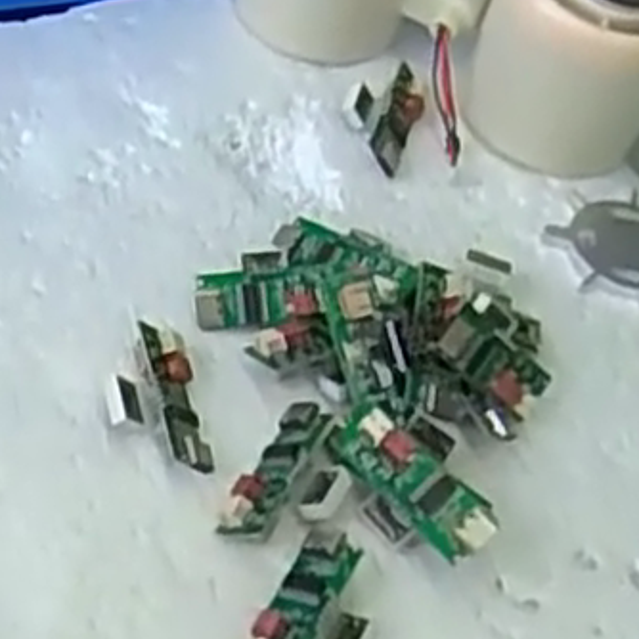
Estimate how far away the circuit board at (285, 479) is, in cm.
30.2
